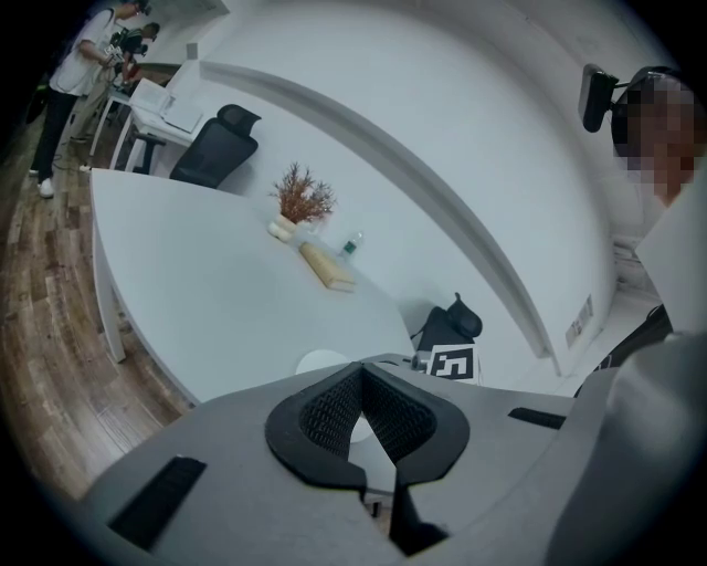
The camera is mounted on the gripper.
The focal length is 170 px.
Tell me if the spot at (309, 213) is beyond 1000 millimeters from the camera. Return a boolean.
False
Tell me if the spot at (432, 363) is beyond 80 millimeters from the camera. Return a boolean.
True
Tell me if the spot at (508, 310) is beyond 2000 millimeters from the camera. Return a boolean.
False
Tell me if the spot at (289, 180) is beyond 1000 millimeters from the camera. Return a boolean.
False
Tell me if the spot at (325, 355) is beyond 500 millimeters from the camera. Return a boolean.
False
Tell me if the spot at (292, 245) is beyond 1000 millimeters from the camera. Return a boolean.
False
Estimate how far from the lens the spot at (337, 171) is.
~926 millimeters
